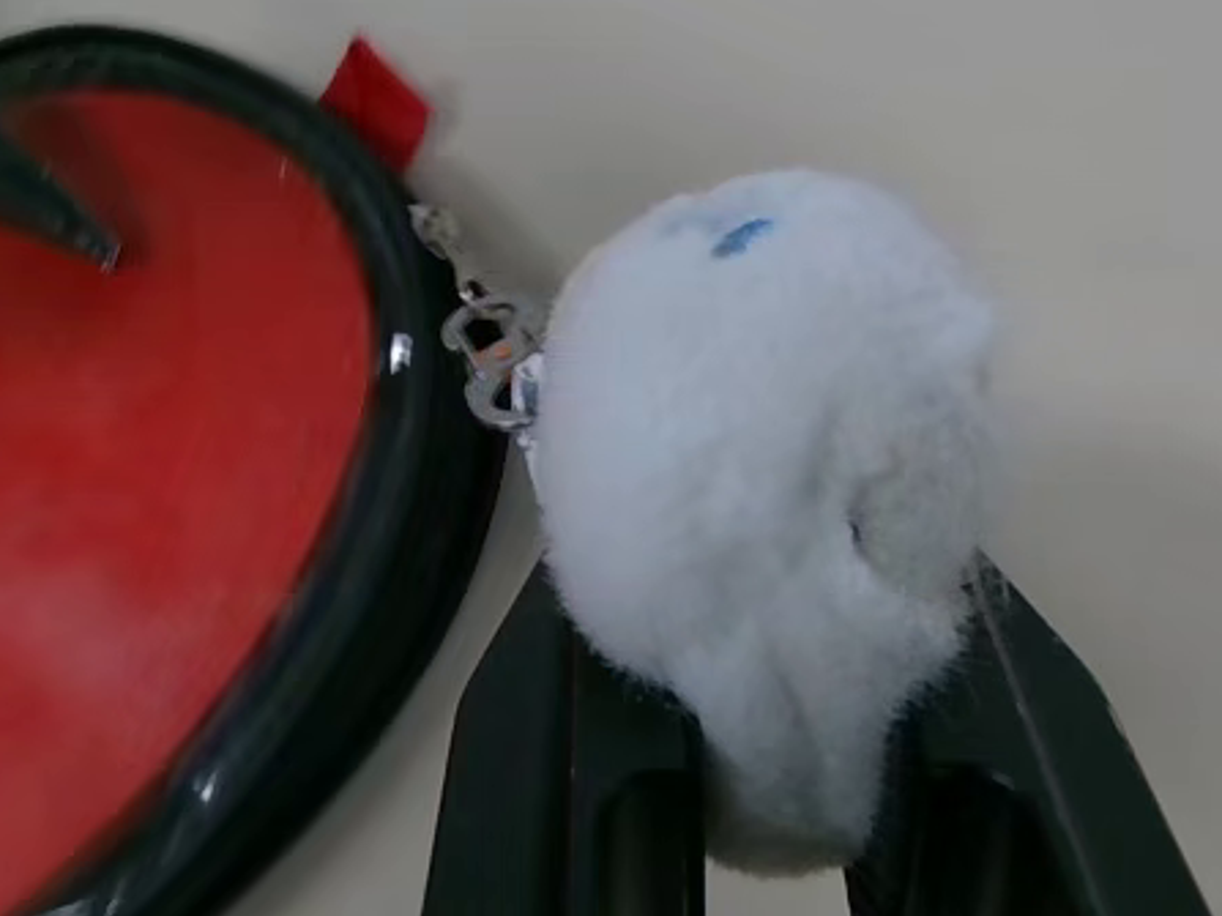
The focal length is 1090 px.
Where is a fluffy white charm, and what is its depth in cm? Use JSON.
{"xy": [761, 463], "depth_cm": 6.1}
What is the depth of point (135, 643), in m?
0.170
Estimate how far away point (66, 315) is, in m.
0.195
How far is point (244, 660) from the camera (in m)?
0.164
